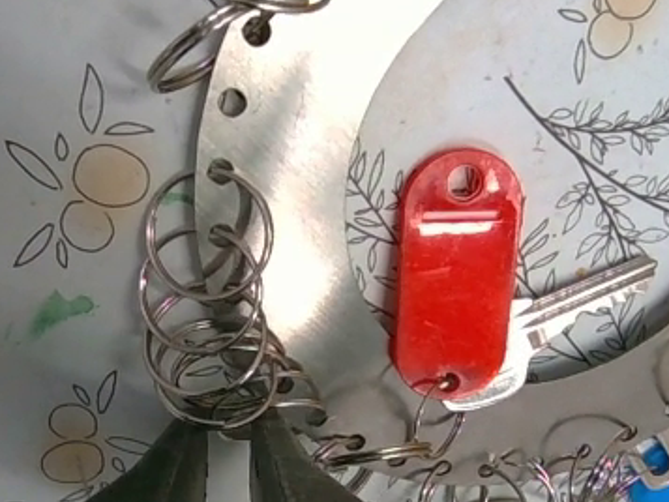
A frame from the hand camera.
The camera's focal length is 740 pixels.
Q: Distance from camera: which is greater, the point at column 171, row 2 or the point at column 371, row 321? Reply in plain English.
A: Probably the point at column 371, row 321.
Q: Is it the case that the point at column 323, row 15 is closer to the camera than the point at column 668, row 72? (Y/N)
A: Y
Q: Checking: how far is the point at column 147, row 336 from my camera right now? Reply in plain English.
A: The point at column 147, row 336 sits about 13.5 centimetres away.
Q: What's the z-distance of the point at column 482, row 190 from the camera? Reply in plain English.
A: Looks like 14.0 centimetres.
